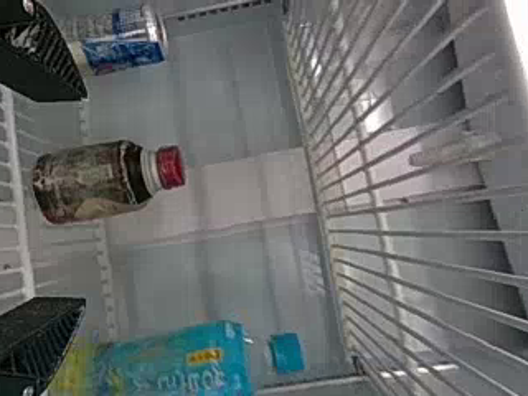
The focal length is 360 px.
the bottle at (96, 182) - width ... 62 mm
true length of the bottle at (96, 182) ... 126 mm
